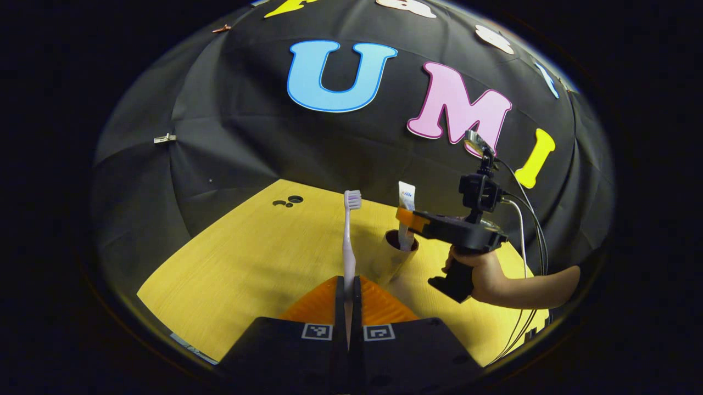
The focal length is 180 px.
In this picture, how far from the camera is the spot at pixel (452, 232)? Approx. 16.3 centimeters
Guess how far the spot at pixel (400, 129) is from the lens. Approx. 48.4 centimeters
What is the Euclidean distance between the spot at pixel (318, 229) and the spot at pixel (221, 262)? Approx. 26.4 centimeters
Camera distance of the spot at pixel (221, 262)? Approx. 26.4 centimeters
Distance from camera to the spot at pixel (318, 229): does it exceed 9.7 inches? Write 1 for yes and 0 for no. 1
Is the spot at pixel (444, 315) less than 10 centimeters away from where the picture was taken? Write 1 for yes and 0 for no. 0
